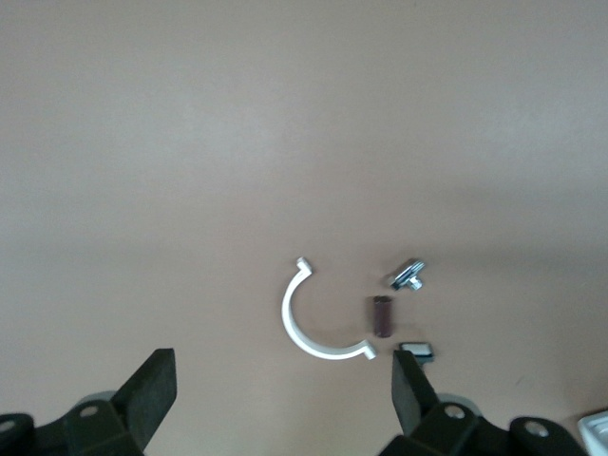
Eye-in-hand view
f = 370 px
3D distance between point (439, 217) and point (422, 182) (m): 0.059
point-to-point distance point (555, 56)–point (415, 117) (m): 0.202
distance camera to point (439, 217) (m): 0.563
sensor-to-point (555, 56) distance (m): 0.506
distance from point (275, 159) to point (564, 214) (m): 0.442
